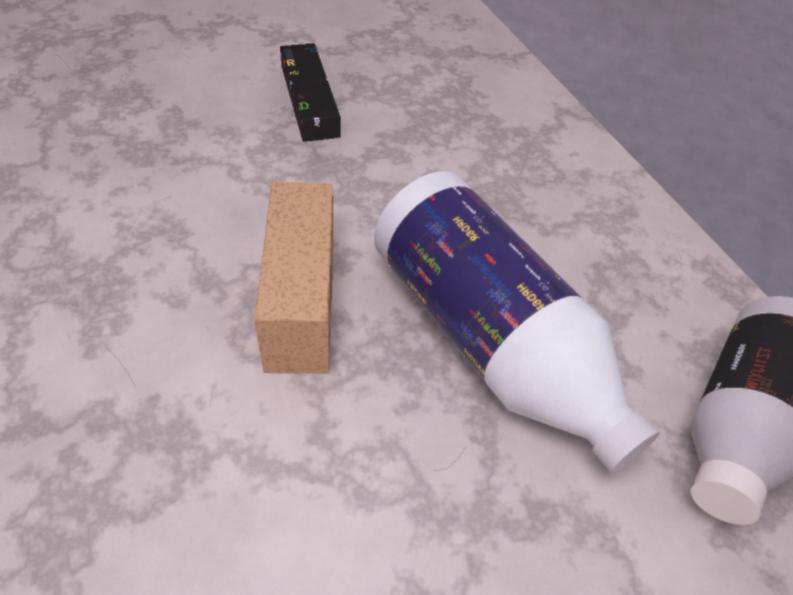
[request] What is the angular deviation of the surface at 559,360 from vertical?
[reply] 50°
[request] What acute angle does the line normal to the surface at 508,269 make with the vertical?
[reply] 7°
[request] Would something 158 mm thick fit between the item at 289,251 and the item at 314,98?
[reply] no
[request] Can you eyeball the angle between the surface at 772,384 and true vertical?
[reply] 79°
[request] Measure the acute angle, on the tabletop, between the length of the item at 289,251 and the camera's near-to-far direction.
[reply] 7°
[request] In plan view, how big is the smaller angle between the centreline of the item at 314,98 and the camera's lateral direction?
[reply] 75°
